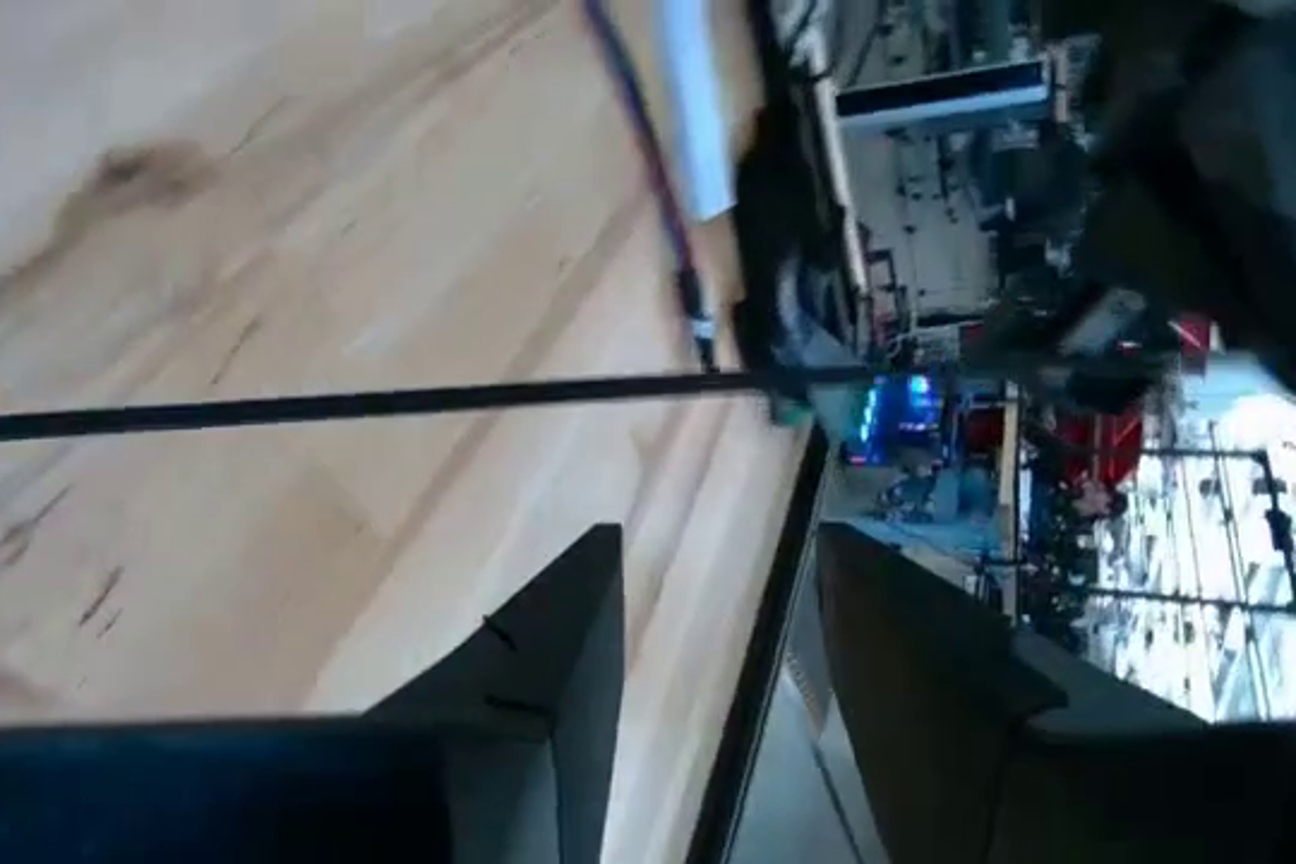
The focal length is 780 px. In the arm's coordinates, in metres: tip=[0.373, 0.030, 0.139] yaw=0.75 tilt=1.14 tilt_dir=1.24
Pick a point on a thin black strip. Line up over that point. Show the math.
Thin black strip: pixel (723, 800)
Spot straight below the gripper: (131, 534)
Error right in the picture ≈ 0.360 m
Error up in the picture ≈ -0.180 m
Picture right, in the arm's axes = (cos(yaw), sin(yaw)) = (cos(0.75), sin(0.75)) = (0.732, 0.682)
Picture up, in the arm's axes = (-sin(yaw), cos(yaw)) = (-0.682, 0.732)
Move = error right × picture right + error up × picture up = 0.360 × (0.732, 0.682) + (-0.180) × (-0.682, 0.732) = (0.386, 0.114) m
New position = tip + move = (0.373, 0.030) + (0.386, 0.114) = (0.759, 0.144) m
Distance to move = √(0.386² + 0.114²) = 0.402 m
Lined up before moving (within 0.02 m)? 0.402 ≥ 0.02, so no
